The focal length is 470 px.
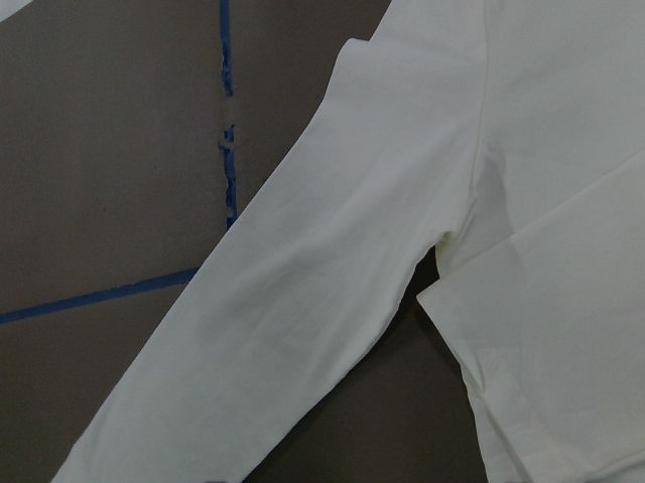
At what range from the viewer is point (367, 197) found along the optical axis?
0.31 m

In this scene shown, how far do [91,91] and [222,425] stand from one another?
367 millimetres

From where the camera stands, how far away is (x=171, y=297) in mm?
366

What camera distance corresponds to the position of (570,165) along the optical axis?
0.26 m

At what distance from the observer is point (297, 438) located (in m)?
0.29

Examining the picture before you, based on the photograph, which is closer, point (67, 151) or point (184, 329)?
point (184, 329)

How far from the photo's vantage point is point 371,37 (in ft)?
1.10

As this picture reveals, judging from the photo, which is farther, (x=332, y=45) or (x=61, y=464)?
(x=61, y=464)

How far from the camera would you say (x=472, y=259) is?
266 millimetres

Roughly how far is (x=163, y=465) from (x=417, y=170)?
10.72 inches

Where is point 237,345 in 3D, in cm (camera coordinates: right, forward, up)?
(-6.1, 32.8, -7.4)

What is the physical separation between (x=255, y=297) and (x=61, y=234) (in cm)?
24.0

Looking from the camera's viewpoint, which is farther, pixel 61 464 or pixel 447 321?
pixel 61 464

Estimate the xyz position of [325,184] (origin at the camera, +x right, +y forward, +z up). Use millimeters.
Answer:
(1, 324, 39)

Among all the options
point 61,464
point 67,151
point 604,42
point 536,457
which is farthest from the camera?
point 67,151

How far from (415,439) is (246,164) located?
22.8cm

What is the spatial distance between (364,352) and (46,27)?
1.806ft

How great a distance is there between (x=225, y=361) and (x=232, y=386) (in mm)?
18

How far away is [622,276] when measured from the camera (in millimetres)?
231

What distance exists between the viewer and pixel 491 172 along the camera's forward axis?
0.897 ft

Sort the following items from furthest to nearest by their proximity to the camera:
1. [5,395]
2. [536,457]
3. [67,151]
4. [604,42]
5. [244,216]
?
[67,151] > [5,395] > [244,216] > [604,42] > [536,457]

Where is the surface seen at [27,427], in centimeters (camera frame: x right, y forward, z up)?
(-26.1, 40.8, -16.5)

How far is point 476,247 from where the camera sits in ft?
0.88
